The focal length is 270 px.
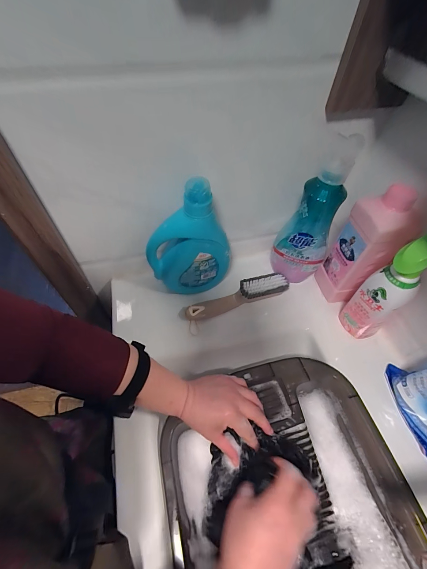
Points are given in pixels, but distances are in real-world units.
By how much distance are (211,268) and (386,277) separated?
28.1 centimetres

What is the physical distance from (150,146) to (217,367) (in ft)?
1.389

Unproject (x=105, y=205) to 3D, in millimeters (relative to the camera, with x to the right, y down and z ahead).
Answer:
(-177, -129, 436)

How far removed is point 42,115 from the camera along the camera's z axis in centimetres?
30.8

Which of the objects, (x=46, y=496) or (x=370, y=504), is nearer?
(x=46, y=496)

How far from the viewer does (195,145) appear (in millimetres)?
508

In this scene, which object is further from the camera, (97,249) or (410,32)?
(97,249)

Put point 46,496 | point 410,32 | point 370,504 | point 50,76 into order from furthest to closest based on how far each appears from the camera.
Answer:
point 370,504, point 410,32, point 50,76, point 46,496

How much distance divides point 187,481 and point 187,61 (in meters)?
0.542

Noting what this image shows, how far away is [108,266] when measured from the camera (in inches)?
21.40

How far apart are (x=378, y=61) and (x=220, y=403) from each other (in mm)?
507

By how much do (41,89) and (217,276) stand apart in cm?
36.6

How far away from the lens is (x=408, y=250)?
341mm

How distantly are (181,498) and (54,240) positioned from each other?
1.467 feet

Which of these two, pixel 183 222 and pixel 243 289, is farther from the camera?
pixel 243 289

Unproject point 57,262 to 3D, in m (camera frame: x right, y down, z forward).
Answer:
(-0.285, -0.041, 0.485)

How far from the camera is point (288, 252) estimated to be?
0.516m

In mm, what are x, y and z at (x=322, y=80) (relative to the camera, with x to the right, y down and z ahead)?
(160, -299, 389)

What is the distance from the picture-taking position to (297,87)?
391mm

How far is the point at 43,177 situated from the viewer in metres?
0.383

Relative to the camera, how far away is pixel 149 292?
0.573 m

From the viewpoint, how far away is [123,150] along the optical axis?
0.474m

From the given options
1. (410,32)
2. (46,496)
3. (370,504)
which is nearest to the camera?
(46,496)
